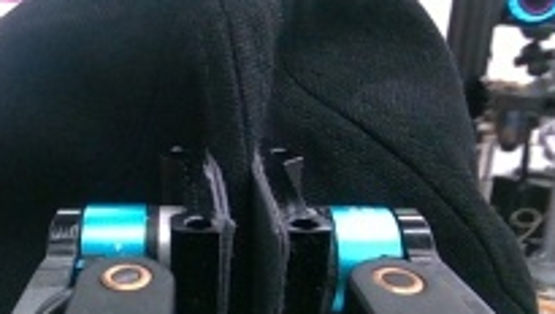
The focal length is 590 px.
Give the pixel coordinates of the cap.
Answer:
[136,106]

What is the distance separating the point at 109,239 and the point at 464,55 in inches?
59.68

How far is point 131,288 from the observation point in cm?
6.8

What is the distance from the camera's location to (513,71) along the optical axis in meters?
1.553

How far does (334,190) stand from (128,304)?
0.204 feet

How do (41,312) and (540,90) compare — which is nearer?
(41,312)

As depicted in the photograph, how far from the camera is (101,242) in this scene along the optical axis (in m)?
0.084

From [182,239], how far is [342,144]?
4.7 centimetres

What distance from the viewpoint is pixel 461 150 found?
126 millimetres

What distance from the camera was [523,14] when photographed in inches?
55.47

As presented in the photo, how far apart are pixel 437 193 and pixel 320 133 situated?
24 millimetres

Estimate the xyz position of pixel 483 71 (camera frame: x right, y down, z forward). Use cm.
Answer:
(47.5, -20.2, 150.3)

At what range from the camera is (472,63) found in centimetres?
150.5

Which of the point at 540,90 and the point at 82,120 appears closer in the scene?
the point at 82,120

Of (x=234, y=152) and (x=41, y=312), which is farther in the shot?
(x=234, y=152)

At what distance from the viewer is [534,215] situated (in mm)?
4234

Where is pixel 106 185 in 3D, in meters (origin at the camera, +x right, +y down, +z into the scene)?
(-0.036, 0.006, 0.121)

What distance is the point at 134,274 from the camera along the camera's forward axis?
0.241 feet
